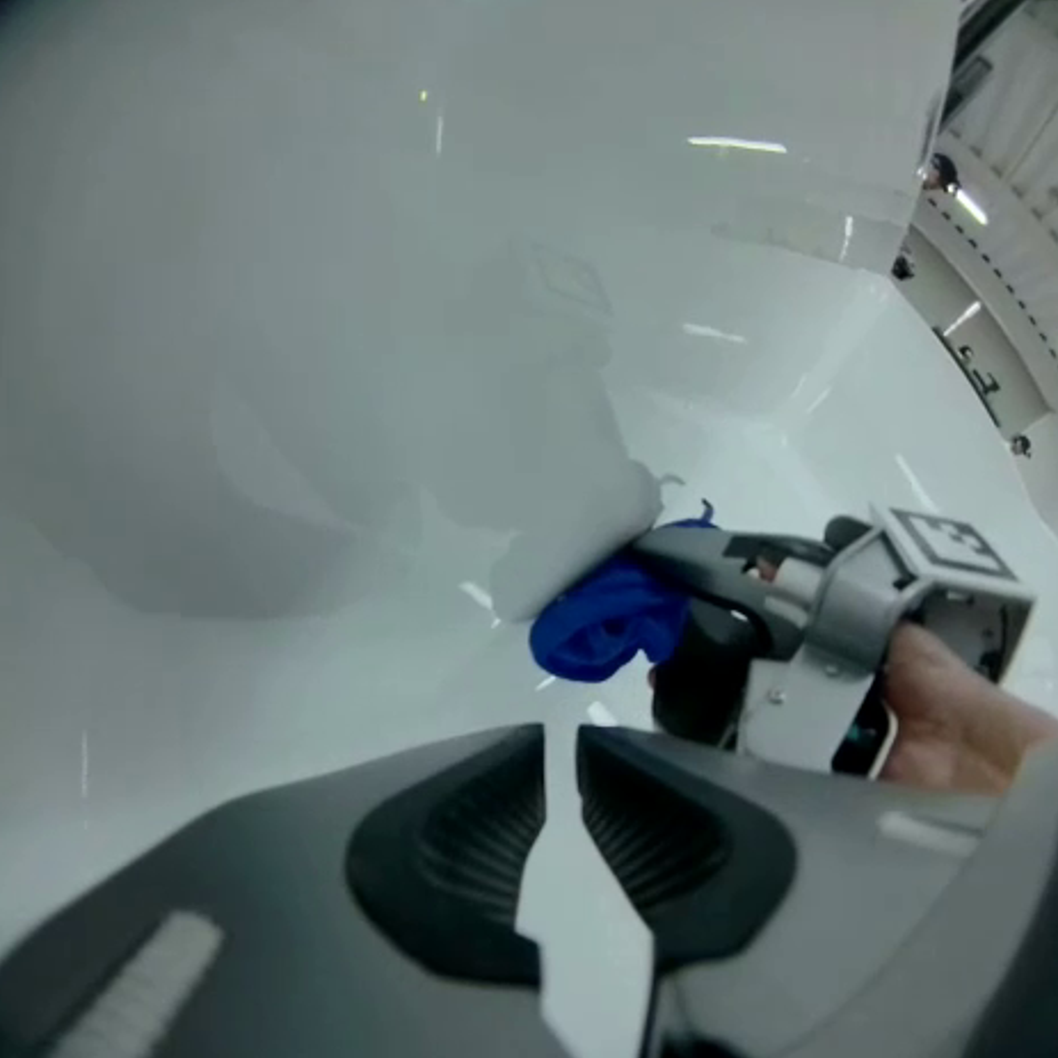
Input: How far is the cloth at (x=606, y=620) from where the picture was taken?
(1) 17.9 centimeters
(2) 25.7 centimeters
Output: 1
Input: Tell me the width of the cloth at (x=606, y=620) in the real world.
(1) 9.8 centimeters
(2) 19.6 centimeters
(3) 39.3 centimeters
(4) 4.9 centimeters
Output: 4
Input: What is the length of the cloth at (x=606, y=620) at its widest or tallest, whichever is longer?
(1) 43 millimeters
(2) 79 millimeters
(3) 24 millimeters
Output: 2
